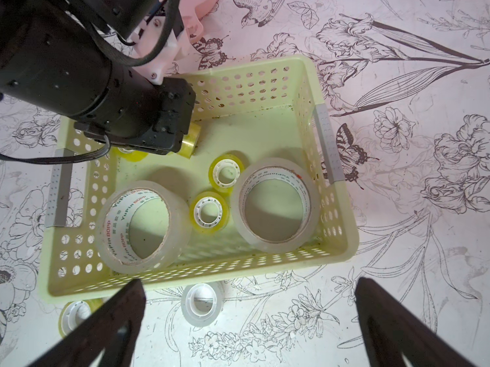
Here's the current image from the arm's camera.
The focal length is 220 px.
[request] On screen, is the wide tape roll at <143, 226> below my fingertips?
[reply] No.
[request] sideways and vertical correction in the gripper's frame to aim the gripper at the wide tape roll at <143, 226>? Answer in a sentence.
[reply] To center the wide tape roll at <143, 226> on the tool axis, the gripper moves 14.3 cm to the left and 10.7 cm down.
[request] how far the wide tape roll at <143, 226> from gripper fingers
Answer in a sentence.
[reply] The gap from the gripper tips to the wide tape roll at <143, 226> is around 24.3 cm.
